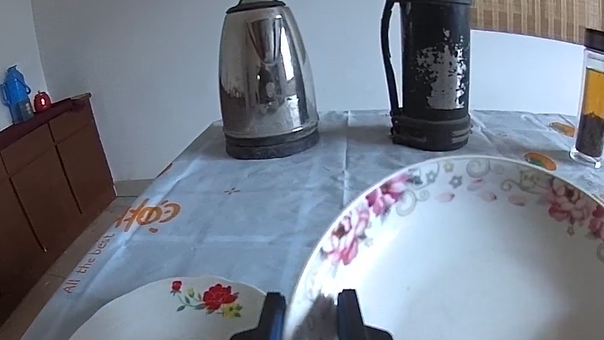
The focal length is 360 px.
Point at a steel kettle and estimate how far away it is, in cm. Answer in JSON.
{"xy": [268, 79], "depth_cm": 49.5}
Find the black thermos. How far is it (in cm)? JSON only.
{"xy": [431, 46], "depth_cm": 43.8}
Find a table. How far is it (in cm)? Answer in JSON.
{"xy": [264, 209], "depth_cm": 40.8}
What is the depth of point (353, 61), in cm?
165.4
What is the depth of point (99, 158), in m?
2.08
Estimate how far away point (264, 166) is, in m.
0.51
